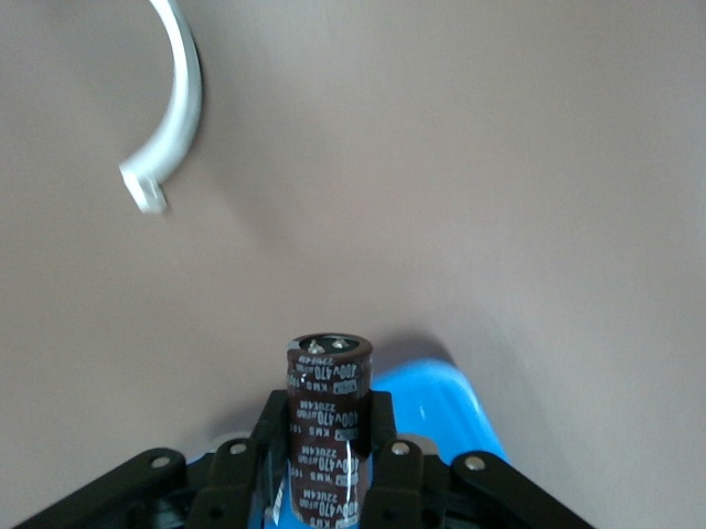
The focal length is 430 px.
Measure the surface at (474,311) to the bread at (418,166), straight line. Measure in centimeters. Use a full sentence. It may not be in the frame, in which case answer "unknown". unknown
What is the direct line distance between the surface at (585,271) and the surface at (75,351) (centimeters)? Use a full sentence. From the surface at (585,271) to the surface at (75,351) it is 41.3 centimeters.
How far apart, point to point, are the surface at (367,256) and the surface at (568,306) (centimeters)? Use a full sentence. The surface at (568,306) lies at a distance from the surface at (367,256) of about 16.0 centimeters.
Locate the brown cylindrical electrolytic capacitor and estimate the distance from the camera (centimeters). It may not be in the frame, in which case answer "unknown". (328,412), 13.5 centimeters
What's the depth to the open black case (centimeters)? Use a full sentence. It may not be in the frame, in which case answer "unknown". unknown
